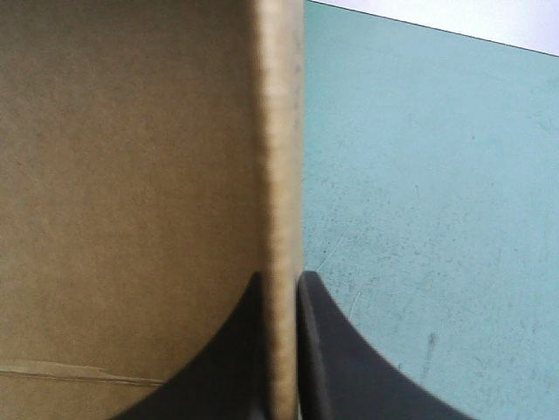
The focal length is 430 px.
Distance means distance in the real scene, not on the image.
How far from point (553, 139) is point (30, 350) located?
1.647 feet

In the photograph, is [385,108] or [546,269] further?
[385,108]

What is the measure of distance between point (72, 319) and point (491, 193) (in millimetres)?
397

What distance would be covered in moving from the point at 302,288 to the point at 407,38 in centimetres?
49.5

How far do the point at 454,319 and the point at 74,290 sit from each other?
0.327 metres

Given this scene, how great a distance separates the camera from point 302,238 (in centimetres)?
42.2

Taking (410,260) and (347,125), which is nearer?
(410,260)

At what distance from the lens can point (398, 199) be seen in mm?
436

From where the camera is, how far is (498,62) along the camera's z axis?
0.512m

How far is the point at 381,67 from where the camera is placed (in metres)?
0.510

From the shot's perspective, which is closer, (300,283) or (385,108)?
(300,283)

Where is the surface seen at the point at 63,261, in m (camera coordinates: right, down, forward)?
(-0.086, 0.029, 0.174)

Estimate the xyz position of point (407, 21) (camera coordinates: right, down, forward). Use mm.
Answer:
(161, -210, 544)

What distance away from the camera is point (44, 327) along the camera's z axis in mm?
183

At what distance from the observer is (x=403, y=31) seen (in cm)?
53.4

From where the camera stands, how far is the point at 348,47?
524mm

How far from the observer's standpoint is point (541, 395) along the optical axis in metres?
0.360
